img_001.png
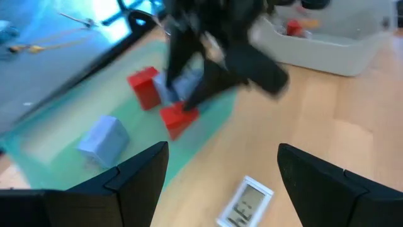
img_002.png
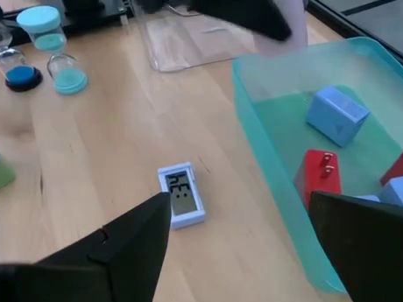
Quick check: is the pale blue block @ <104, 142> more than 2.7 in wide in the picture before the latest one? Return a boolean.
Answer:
False
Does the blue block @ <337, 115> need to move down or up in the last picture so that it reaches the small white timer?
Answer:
down
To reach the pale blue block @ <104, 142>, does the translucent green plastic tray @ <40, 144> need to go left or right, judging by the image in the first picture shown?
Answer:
right
